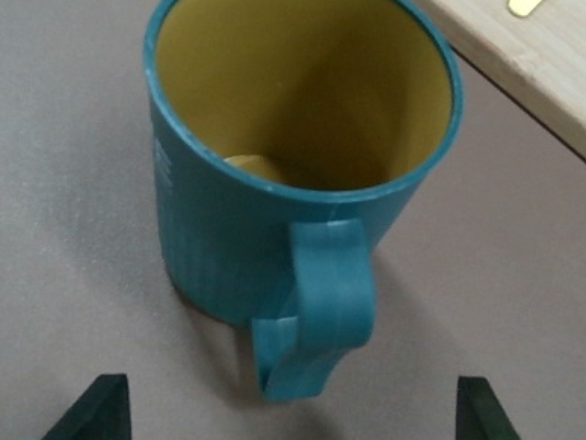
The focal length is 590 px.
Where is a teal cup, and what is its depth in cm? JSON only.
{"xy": [305, 89], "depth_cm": 20.7}
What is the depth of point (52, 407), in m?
0.18
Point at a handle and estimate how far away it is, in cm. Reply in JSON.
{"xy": [299, 347], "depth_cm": 13.3}
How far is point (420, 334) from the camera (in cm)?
22.0
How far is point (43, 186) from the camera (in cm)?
21.8
